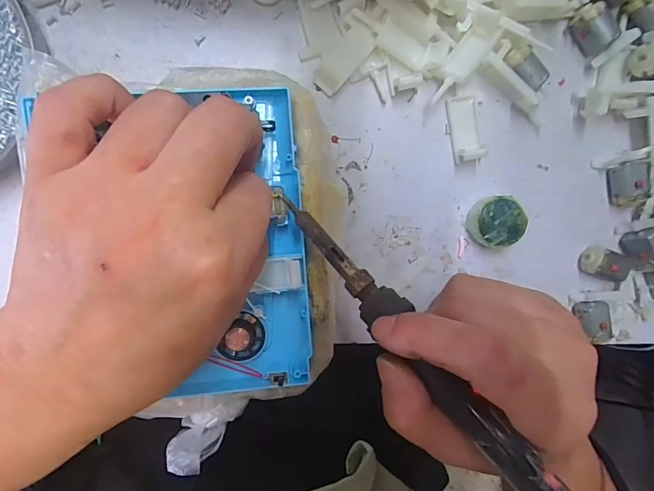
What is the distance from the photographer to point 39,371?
0.131m

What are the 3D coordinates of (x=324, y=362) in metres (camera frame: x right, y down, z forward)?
(-0.001, 0.069, 0.234)

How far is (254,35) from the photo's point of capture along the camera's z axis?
0.791ft

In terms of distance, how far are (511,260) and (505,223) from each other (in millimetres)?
36

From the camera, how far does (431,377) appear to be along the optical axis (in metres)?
0.164

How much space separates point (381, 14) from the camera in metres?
0.229

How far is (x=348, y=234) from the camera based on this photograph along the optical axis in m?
0.261

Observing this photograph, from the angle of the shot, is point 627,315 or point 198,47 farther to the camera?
point 627,315

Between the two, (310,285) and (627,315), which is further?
(627,315)

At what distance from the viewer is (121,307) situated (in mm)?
125

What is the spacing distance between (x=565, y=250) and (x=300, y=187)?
0.627ft

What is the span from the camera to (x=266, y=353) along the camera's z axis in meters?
0.228

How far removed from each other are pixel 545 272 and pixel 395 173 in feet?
0.414

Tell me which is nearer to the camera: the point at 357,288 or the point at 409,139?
the point at 357,288

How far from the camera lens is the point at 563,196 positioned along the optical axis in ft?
0.874

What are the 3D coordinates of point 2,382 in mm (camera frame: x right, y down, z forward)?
(-108, 45, 131)

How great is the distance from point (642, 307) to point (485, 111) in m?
0.177

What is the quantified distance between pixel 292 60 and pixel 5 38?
0.156 m

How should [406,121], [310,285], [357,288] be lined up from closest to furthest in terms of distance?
[357,288] → [310,285] → [406,121]

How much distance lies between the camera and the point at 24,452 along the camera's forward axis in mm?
136

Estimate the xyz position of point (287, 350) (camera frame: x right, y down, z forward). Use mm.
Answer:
(-23, 61, 228)

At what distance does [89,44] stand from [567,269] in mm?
338

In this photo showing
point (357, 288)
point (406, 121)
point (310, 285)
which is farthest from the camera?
point (406, 121)
